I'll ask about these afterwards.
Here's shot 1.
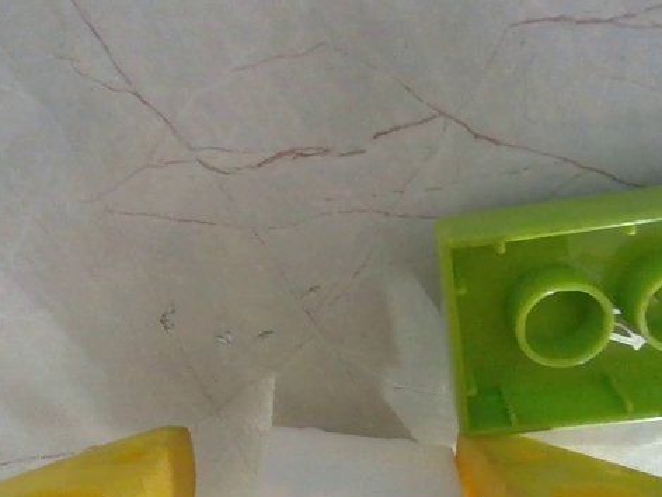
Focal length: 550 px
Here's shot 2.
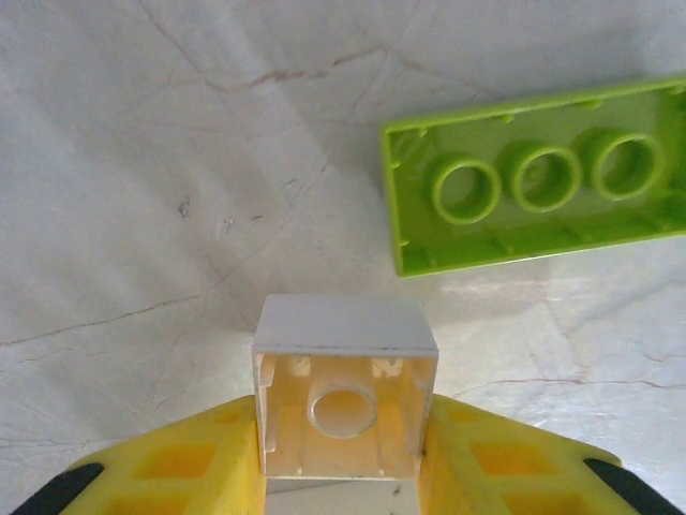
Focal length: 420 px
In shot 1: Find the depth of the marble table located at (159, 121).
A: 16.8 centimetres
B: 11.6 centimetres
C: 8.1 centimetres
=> C: 8.1 centimetres
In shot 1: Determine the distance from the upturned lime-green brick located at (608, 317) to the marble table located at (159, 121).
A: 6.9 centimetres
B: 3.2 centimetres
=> A: 6.9 centimetres
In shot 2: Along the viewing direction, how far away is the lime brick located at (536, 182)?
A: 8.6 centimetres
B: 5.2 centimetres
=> A: 8.6 centimetres
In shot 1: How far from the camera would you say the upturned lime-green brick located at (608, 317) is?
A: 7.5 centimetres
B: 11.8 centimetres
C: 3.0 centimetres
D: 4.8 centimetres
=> A: 7.5 centimetres
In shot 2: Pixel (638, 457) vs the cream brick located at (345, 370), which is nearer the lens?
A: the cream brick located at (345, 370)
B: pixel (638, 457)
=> A: the cream brick located at (345, 370)
